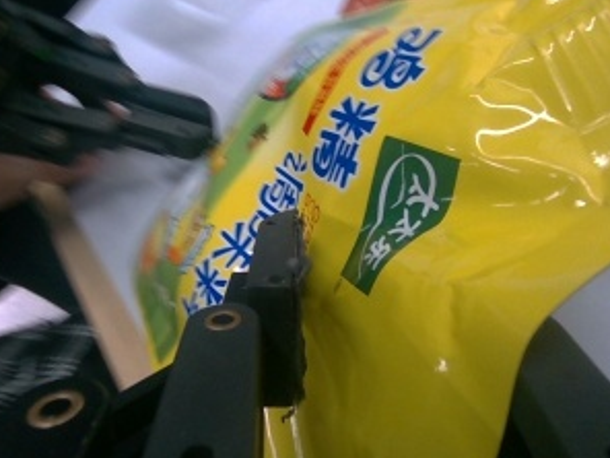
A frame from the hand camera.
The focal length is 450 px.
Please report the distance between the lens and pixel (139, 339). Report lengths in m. 0.209 m
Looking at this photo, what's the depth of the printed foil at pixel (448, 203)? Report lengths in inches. 3.1 in
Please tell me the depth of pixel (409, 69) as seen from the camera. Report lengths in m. 0.091 m
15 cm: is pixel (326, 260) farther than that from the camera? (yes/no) no
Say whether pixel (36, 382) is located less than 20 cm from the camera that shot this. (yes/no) no
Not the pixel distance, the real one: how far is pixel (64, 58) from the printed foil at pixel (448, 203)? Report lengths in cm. 21.2 cm
